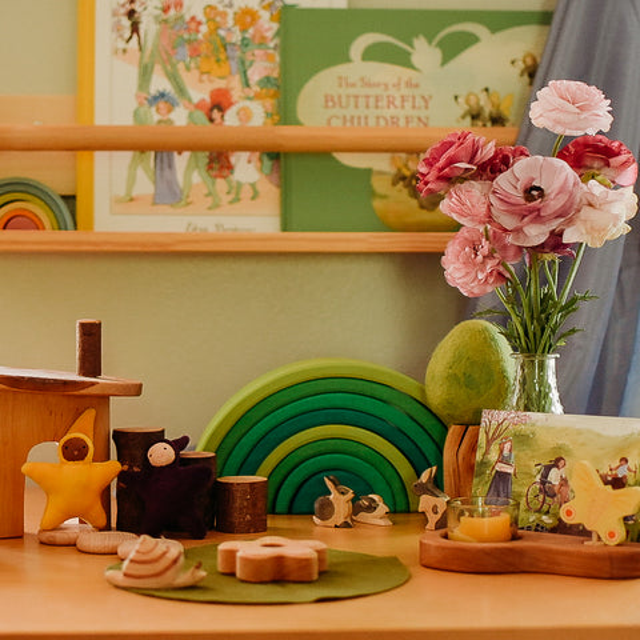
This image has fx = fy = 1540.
<question>Find the depth of the wooden snail toy at (155, 567).</question>
<answer>1.18 m</answer>
<question>Which object, the green felt mat at (326, 587) or the green book cover at (395, 96), has more distance to the camera?</question>
<answer>the green book cover</answer>
<question>What's the distance to the spot at (96, 199) from the camera position?</question>
<answer>1.62 m</answer>
